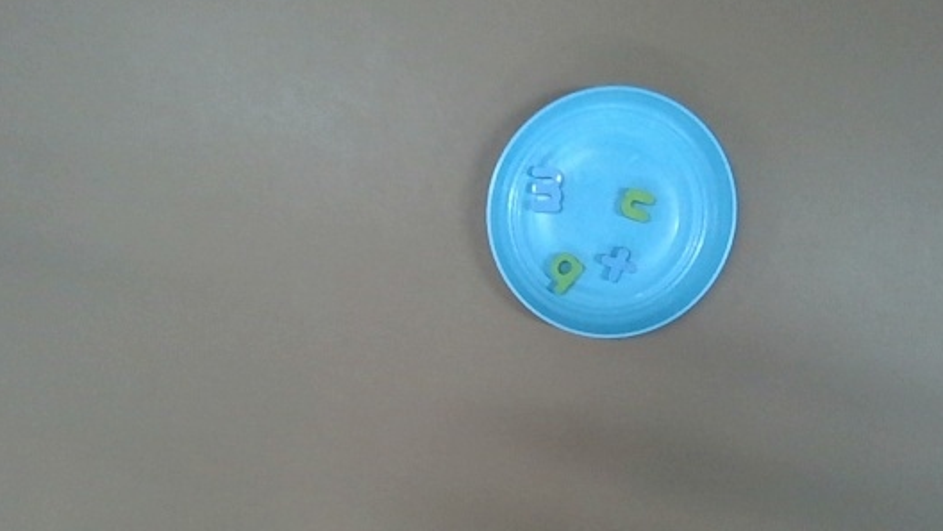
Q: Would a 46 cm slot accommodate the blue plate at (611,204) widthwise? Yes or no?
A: Yes
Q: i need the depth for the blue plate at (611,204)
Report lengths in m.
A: 0.573 m
